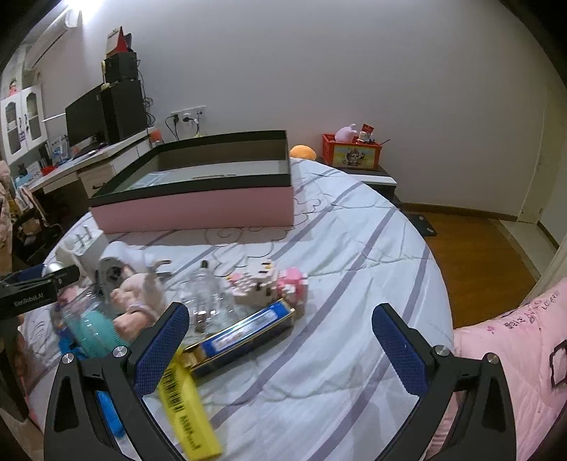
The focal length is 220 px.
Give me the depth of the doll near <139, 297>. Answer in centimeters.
11.9 centimetres

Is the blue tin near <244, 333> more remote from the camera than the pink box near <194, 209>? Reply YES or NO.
NO

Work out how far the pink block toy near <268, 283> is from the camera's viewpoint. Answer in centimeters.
14.1 centimetres

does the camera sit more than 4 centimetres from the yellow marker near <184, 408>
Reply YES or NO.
YES

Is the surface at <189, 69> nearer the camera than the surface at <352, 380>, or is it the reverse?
the surface at <352, 380>

